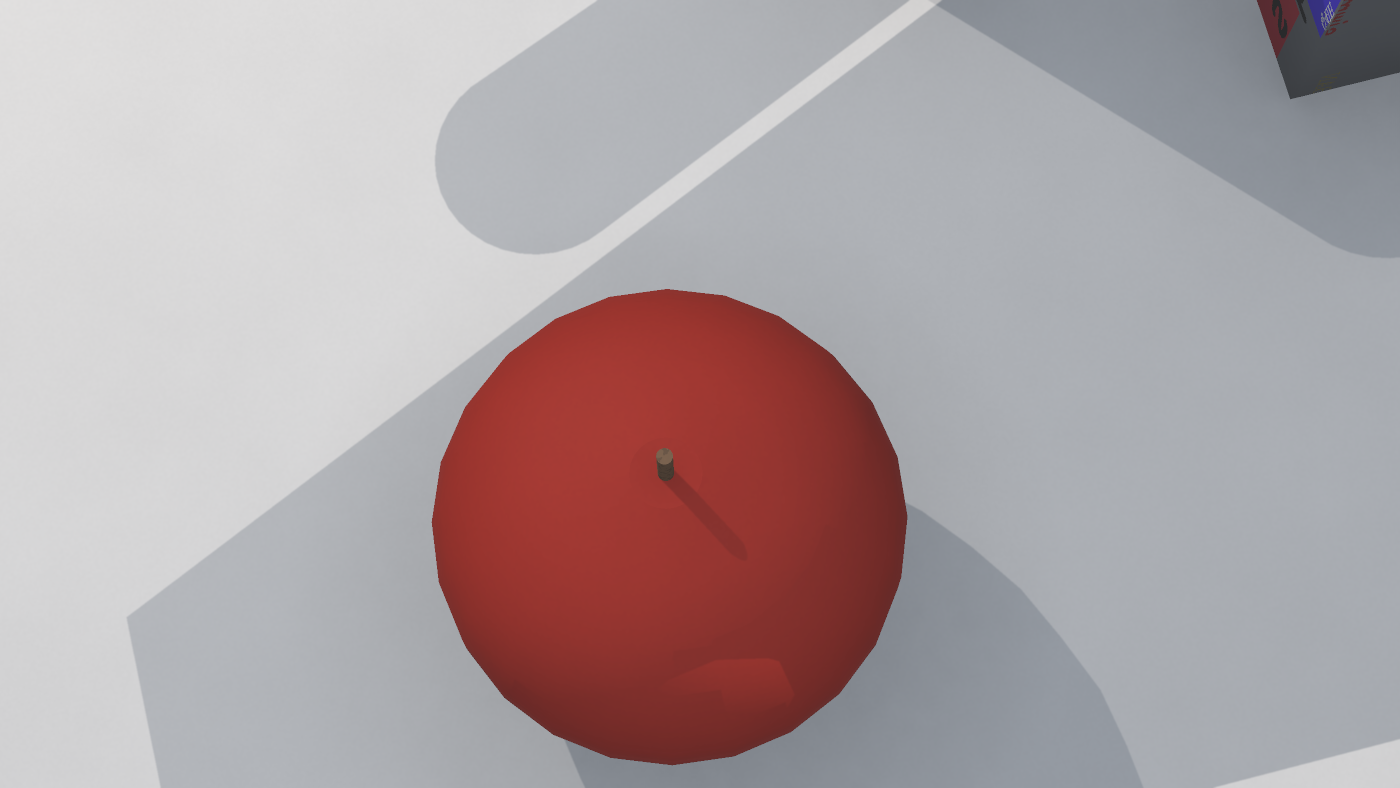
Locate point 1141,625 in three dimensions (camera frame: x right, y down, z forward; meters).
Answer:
(0.077, 0.041, 0.474)

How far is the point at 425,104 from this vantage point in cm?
50.2

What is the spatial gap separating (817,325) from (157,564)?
125 millimetres

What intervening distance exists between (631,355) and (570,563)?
0.112 ft

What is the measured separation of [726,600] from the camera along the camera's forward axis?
40.8 cm

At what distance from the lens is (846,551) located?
1.368 ft

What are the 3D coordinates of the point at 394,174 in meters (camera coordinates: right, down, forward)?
(-0.056, -0.040, 0.498)

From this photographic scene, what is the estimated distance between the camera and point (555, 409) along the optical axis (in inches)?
16.39

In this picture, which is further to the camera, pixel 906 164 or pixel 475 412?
pixel 906 164

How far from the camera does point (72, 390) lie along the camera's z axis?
48.7 cm

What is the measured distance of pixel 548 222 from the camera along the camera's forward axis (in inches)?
19.50

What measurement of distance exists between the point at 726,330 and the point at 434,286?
3.40 inches

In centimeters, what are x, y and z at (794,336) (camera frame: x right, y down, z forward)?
(1.5, -0.9, 43.3)

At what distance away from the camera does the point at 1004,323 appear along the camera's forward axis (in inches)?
19.27

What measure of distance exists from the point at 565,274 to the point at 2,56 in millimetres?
114

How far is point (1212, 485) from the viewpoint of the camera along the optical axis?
1.578 ft

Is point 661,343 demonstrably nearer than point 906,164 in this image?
Yes

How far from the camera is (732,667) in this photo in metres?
0.412

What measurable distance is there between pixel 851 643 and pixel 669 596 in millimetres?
34

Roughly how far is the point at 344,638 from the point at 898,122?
0.138m

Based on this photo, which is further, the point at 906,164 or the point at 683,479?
the point at 906,164
